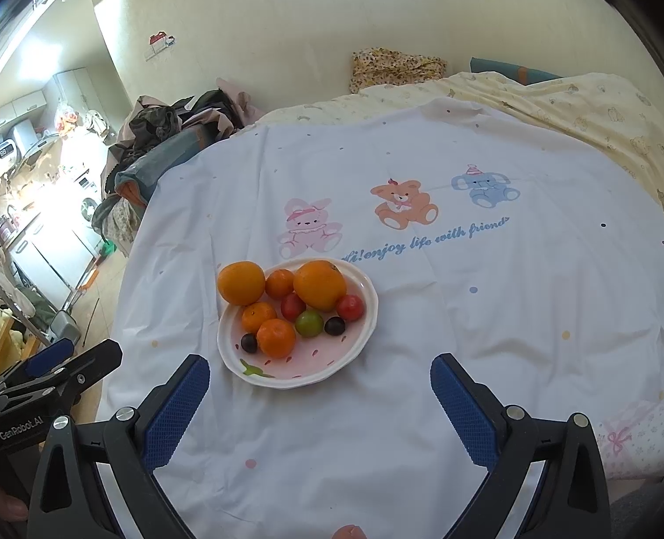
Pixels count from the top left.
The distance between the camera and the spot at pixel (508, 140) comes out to 52.1 cm.
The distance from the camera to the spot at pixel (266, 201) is 52.8 cm.
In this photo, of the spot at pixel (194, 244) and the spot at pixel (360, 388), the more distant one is the spot at pixel (194, 244).
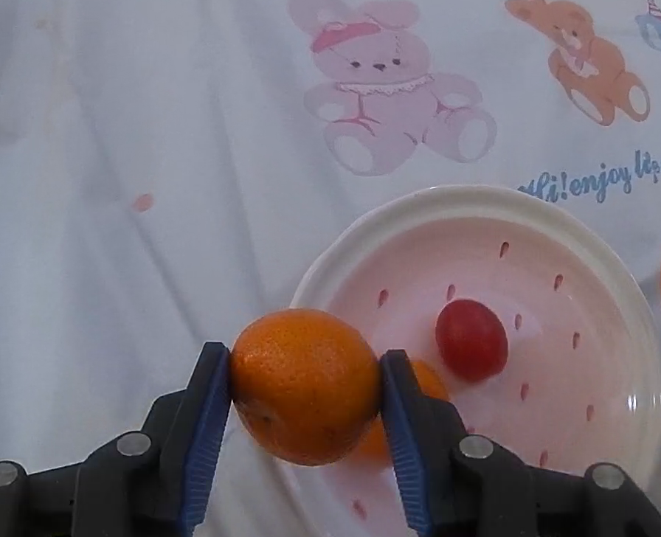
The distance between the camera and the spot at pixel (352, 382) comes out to 10.7 cm.
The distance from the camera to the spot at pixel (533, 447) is 19.6 cm.
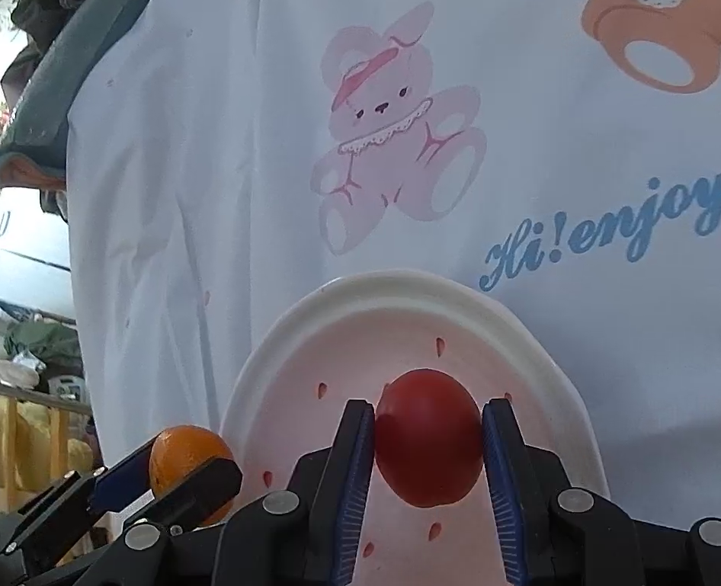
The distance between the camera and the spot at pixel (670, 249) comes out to 12.1 cm.
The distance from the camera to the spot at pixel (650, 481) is 11.0 cm.
